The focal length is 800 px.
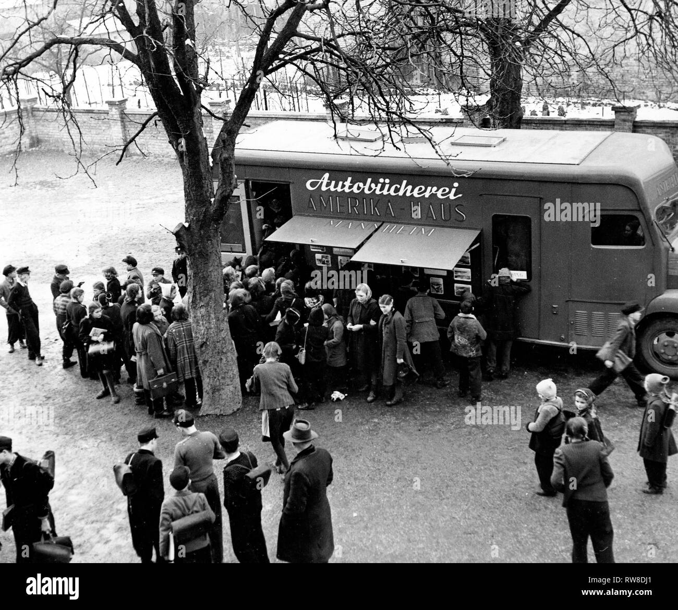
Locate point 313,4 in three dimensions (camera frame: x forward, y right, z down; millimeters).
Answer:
(9562, -310, -3600)

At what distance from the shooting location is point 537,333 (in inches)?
411

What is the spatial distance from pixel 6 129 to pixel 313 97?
403 inches

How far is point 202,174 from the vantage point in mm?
9852

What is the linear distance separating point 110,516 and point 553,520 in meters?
4.46

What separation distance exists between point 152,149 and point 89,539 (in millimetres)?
18446

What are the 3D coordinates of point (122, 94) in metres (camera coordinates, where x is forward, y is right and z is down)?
(26.38, -7.15, -6.96)

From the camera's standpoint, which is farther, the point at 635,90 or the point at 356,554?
the point at 635,90

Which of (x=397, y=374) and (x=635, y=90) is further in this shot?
(x=635, y=90)

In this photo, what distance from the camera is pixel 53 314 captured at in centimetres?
1416

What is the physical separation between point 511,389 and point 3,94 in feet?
91.9

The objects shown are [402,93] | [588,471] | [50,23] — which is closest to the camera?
[588,471]

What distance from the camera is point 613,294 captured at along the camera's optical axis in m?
9.90

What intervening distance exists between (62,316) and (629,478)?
806 cm

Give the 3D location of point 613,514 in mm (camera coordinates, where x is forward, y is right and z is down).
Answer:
(7621, 2625, 2002)

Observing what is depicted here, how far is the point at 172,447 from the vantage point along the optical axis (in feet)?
31.7

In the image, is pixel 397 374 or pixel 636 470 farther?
pixel 397 374

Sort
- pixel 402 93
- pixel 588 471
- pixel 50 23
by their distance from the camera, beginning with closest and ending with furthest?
pixel 588 471 → pixel 402 93 → pixel 50 23

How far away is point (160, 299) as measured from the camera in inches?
440

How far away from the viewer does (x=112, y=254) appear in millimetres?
17141

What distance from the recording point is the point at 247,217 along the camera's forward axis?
12805 millimetres

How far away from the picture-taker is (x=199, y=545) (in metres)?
6.03

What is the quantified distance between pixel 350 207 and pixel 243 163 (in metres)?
1.98
